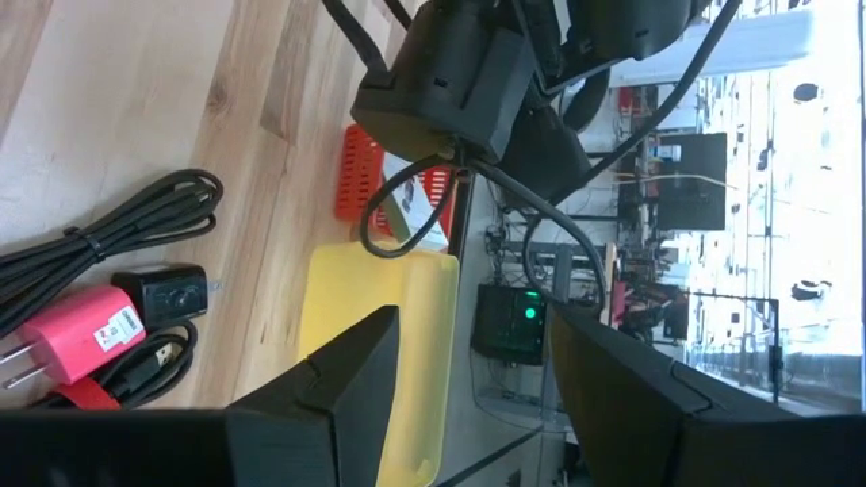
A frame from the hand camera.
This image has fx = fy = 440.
(1) What left-right and up-down translation of the end effector aligns it with the red strap located at <85, 392>, leaving depth alone? Answer in inches. A rough figure will do. Count right and up as positive.
Solution: (-7, -4)
(2) Calculate the gripper-frame translation, excluding approach, that aligns the gripper with the red-pink plug located at <88, 329>. Answer in inches. A rough figure will do. Positive means right and up.
Solution: (-7, -2)
